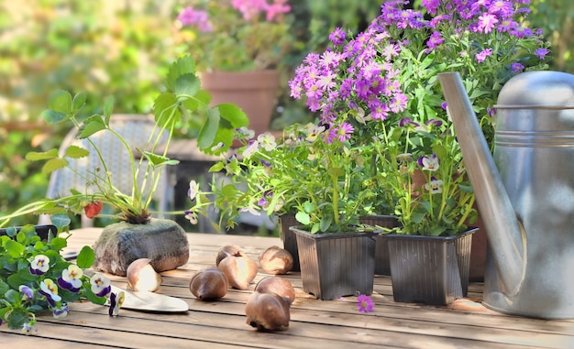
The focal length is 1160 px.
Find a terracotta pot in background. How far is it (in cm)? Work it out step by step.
Pixel: (246, 93)
Opposite edges: (201, 74), (274, 106)
Span in pixels = sqrt((274 - 201)**2 + (106 - 74)**2) = 80 px
Actual span ~ 19.8 cm
Distance = focal length * actual span / span in pixels = 1160 * 19.8 / 80 = 287.1 cm
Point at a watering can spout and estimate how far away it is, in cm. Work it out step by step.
Pixel: (486, 186)
Opposite edges: (449, 72), (517, 290)
Span in pixels = sqrt((517 - 449)**2 + (290 - 72)**2) = 228 px
Actual span ~ 28.4 cm
Distance = focal length * actual span / span in pixels = 1160 * 28.4 / 228 = 144.5 cm
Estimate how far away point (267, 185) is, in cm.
164.4
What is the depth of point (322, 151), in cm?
155.8
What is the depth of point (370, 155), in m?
1.629
